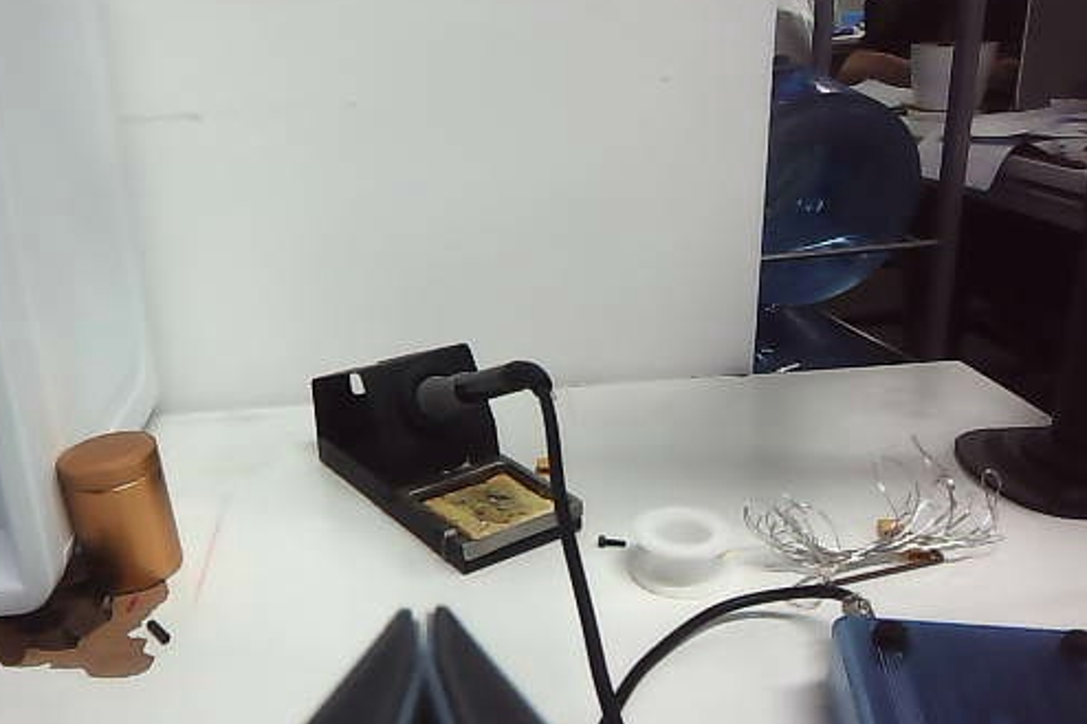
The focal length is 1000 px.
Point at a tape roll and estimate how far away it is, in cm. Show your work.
Position in the image: (678, 549)
Edges: (631, 541), (722, 559)
Apparent span = sqrt((722 - 631)^2 + (559 - 541)^2) = 93 px
True span ≈ 4.2 cm
Depth = focal length * true span / apparent span = 1000 * 4.2 / 93 = 45.2 cm
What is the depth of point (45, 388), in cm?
47.1
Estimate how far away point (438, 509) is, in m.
0.523
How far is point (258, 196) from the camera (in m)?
0.658
